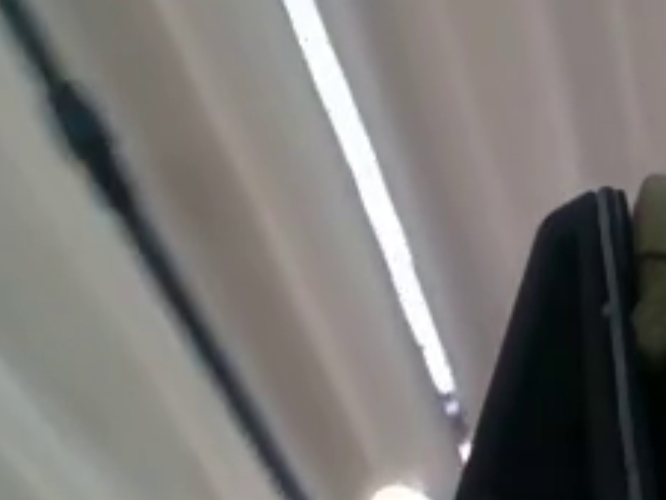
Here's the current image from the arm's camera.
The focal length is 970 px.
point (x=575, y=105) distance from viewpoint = 93.4 cm
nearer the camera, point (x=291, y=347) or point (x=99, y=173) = Point (x=99, y=173)
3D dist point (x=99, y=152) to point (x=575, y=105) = 46.0 cm
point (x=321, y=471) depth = 126.5 cm
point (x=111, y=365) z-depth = 111.0 cm
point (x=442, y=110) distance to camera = 95.4 cm
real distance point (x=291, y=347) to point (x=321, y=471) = 21.1 cm
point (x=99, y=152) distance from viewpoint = 69.1 cm
